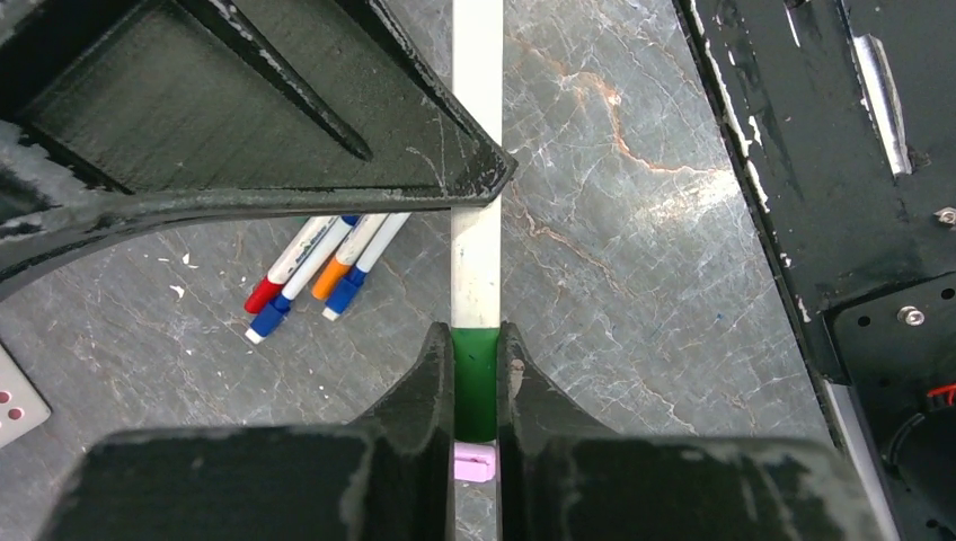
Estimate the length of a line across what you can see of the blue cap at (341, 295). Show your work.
Real size ≈ 3.1 cm
Opposite edges: (332, 310), (359, 270)
Size in pixels = sqrt((359 - 332)^2 + (310 - 270)^2) = 48 px
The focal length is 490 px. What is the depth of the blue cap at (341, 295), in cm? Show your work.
Depth = focal length * real size / size in pixels = 490 * 3.1 / 48 = 31.6 cm
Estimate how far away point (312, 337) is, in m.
0.325
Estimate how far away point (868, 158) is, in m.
0.245
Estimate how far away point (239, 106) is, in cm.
8.8
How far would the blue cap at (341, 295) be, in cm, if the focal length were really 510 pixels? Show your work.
Depth = focal length * real size / size in pixels = 510 * 3.1 / 48 = 32.9 cm
